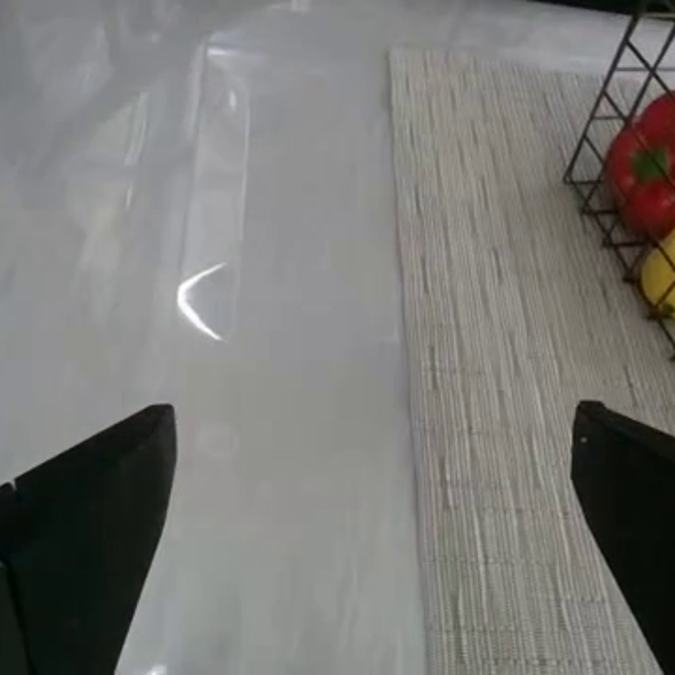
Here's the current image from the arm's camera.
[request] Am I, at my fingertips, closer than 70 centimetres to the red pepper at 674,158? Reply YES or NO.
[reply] YES
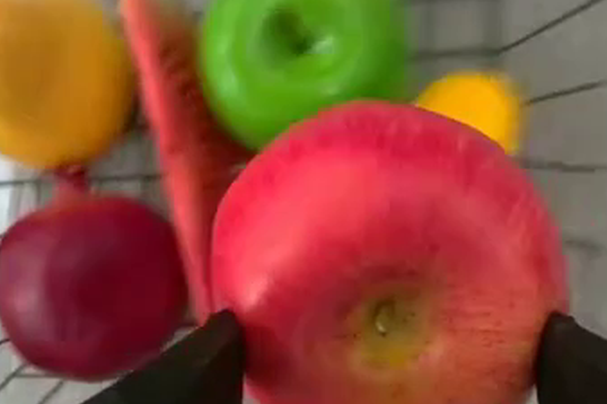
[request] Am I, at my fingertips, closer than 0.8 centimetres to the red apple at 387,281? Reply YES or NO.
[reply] NO
